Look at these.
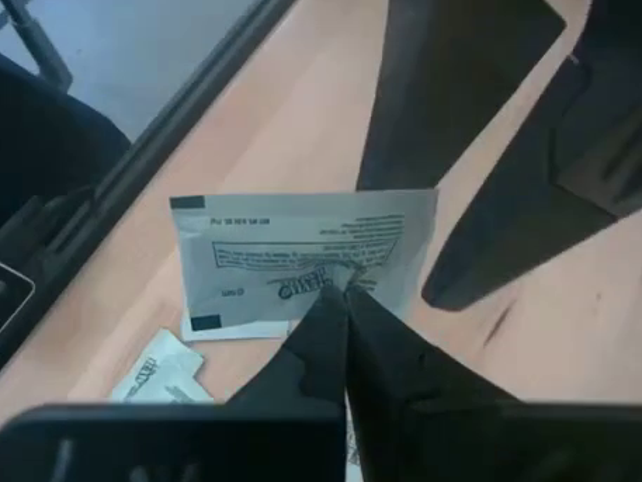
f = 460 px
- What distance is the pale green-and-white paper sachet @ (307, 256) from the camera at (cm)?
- The pale green-and-white paper sachet @ (307, 256) sits about 10.2 centimetres away.
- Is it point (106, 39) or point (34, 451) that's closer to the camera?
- point (34, 451)
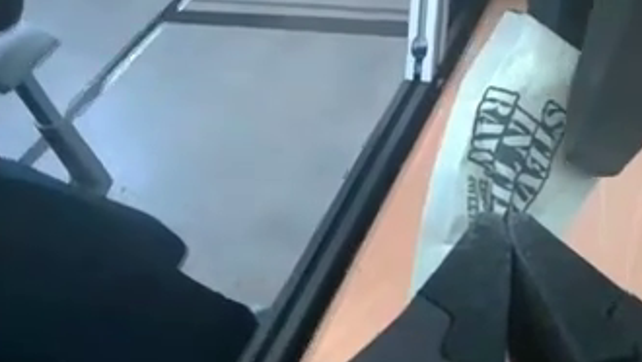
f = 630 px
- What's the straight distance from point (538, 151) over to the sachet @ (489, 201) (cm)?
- It comes to 1.4 centimetres.
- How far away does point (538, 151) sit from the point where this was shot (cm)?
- 11.4 centimetres from the camera.
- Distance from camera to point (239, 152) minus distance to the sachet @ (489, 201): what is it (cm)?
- Around 176.6 centimetres deeper.
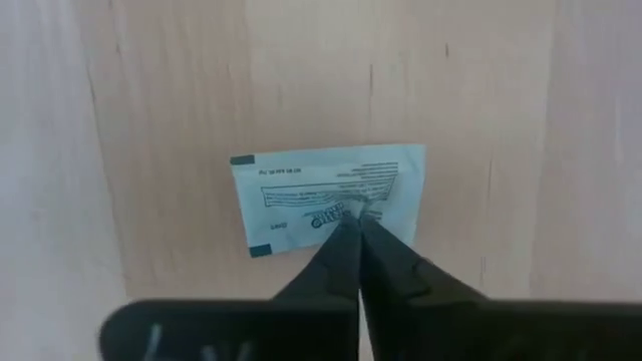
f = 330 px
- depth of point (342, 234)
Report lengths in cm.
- Approximately 8.8 centimetres.
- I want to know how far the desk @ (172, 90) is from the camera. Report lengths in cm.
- The camera is 8.6 centimetres from the desk @ (172, 90).
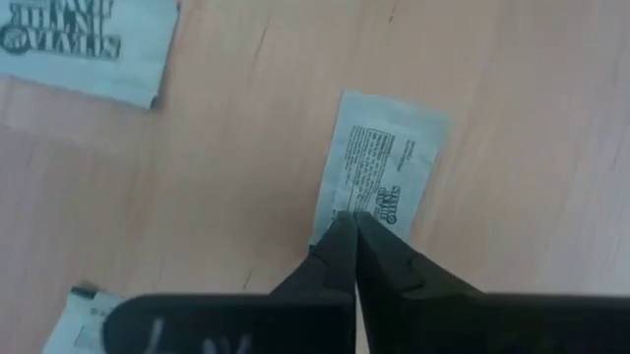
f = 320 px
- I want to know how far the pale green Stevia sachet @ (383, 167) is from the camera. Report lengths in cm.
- Looks like 8.9 centimetres.
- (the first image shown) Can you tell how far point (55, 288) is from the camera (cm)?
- It's 27.5 centimetres away.
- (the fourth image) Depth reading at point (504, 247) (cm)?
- 9.7 centimetres or so.
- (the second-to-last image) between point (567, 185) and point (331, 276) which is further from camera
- That would be point (567, 185).
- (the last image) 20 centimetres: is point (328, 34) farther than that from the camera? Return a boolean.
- false
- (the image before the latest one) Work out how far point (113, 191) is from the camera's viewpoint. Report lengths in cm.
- Close to 9.1 centimetres.
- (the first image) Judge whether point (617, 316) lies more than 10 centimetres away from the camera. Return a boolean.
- true
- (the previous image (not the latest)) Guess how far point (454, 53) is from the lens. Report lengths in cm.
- 9.0 centimetres.
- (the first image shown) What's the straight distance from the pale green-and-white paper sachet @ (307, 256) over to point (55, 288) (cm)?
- Close to 23.9 centimetres.
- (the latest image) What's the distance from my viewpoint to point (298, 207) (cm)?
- About 8.7 centimetres from the camera.
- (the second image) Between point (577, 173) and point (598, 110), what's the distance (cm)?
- Around 1.4 centimetres, point to point.
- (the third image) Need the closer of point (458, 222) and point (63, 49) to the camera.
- The nearer one is point (63, 49).
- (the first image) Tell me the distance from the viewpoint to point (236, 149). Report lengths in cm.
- 30.9 centimetres, roughly.
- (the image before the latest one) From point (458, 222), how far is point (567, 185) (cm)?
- Roughly 3.7 centimetres in a straight line.
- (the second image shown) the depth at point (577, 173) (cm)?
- Roughly 11.6 centimetres.
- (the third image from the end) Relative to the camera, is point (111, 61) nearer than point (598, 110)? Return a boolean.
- false
